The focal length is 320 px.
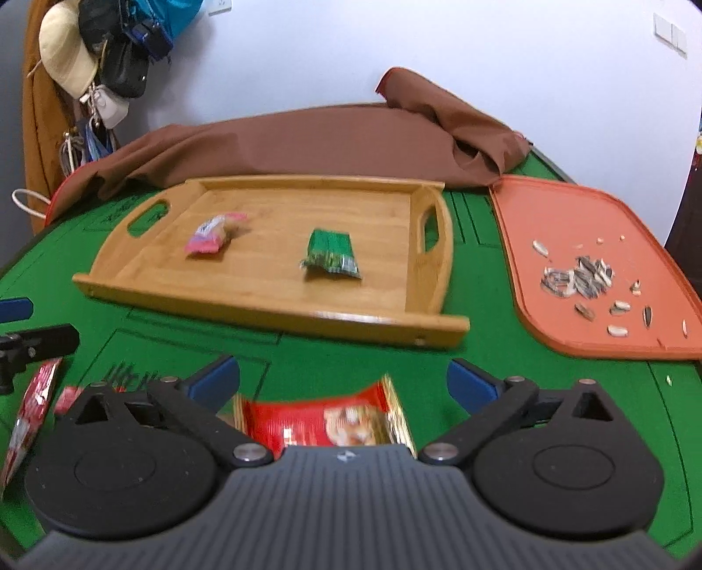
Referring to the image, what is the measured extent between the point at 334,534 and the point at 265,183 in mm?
441

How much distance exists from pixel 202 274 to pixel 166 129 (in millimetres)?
454

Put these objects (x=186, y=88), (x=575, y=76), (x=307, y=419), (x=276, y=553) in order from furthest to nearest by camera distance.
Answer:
1. (x=186, y=88)
2. (x=575, y=76)
3. (x=307, y=419)
4. (x=276, y=553)

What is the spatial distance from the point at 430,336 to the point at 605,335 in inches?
6.30

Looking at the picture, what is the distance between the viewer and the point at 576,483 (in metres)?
0.04

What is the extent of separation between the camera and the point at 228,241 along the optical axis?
0.33 m

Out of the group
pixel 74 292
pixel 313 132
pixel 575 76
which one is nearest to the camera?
pixel 74 292

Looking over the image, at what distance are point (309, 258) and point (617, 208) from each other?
50.0 cm

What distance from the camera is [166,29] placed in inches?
24.76

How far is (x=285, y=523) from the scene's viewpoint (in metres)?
0.04

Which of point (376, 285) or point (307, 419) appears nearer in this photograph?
point (307, 419)

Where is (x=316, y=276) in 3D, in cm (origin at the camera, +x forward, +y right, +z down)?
(27.5, -2.5, -0.2)

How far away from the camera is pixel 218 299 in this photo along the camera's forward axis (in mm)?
227

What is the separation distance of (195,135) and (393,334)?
470 millimetres

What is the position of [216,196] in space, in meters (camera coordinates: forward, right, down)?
(0.430, -0.185, -0.118)

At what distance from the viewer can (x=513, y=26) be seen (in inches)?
24.12

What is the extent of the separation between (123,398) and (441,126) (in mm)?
613

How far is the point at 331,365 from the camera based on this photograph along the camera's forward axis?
0.21m

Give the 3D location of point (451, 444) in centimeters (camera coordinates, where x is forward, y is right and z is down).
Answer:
(6.0, 2.2, 3.5)

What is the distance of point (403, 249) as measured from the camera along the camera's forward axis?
304mm

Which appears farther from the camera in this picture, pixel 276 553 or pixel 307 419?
pixel 307 419

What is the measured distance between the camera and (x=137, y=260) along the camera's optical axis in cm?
31.0

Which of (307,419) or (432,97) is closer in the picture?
(307,419)
